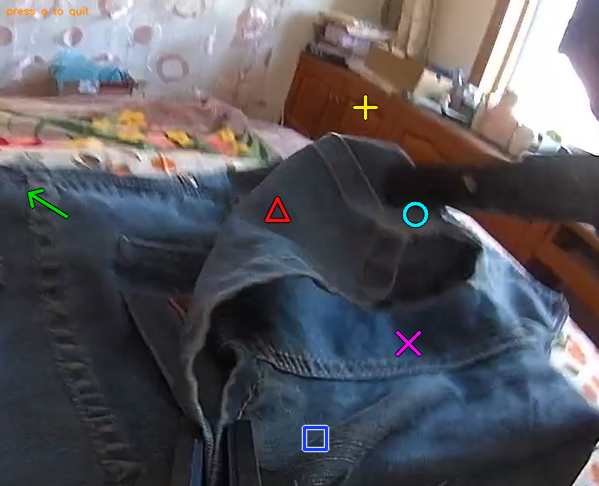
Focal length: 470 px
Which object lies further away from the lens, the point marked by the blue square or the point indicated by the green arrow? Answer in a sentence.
The point indicated by the green arrow is further.

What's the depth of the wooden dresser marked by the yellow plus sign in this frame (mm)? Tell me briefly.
About 1895 mm.

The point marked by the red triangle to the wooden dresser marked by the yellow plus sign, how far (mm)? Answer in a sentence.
I get 1799 mm.

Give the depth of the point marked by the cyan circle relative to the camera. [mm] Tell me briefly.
Roughly 203 mm from the viewpoint.

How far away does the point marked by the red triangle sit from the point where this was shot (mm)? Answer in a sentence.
I'd say 208 mm.

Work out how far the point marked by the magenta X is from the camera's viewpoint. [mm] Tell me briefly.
Looks like 203 mm.

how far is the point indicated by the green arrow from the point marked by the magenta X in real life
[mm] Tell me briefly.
About 183 mm apart.

